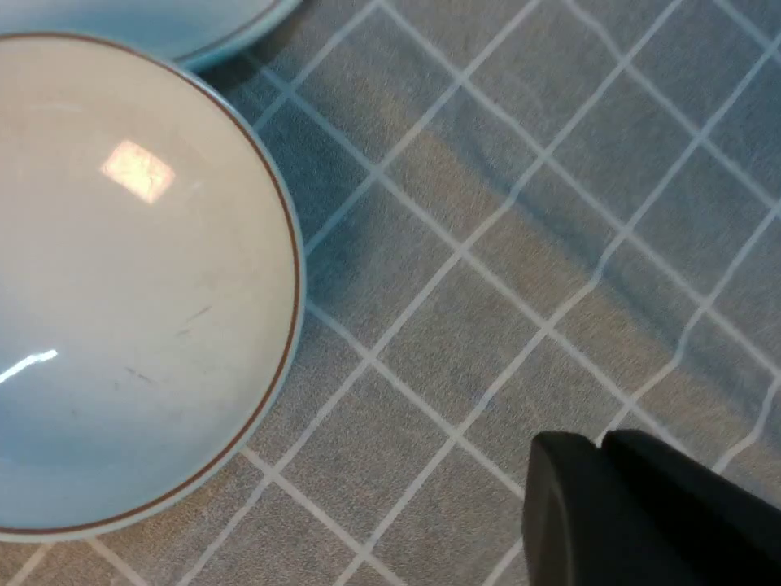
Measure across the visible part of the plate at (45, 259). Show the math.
Real size ≈ 13.6 cm
Edge pixels: (43, 34), (43, 538)
Size in the image = 538 - 34 = 504 px
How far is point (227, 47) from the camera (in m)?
0.226
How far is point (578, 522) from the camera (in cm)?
9.1
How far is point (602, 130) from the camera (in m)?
0.262
